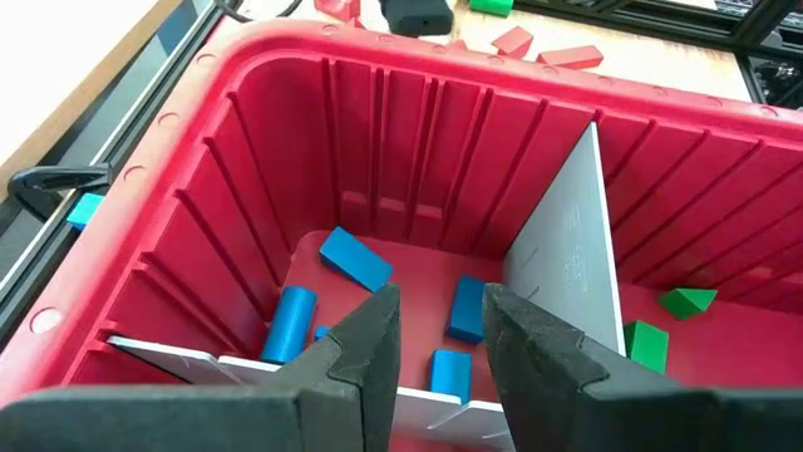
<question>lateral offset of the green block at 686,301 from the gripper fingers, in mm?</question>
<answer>right by 239 millimetres</answer>
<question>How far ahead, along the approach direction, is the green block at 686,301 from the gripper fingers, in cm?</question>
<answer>21.7 centimetres</answer>
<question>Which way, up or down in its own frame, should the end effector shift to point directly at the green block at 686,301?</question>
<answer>down</answer>
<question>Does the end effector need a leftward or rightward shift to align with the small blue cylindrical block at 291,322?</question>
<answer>left</answer>
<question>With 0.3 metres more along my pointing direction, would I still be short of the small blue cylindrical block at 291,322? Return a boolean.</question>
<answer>false</answer>
